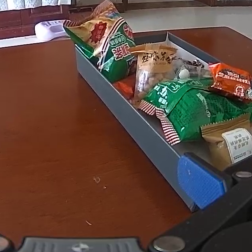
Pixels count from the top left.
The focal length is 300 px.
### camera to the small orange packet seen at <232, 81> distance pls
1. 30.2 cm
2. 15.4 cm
1.

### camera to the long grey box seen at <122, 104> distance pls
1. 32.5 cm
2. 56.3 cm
1.

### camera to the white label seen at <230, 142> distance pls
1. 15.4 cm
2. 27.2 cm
2.

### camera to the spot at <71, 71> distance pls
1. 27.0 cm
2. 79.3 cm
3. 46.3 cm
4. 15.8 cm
3.

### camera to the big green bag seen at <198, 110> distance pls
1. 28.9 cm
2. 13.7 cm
1.

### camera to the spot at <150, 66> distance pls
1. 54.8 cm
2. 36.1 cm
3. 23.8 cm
2.

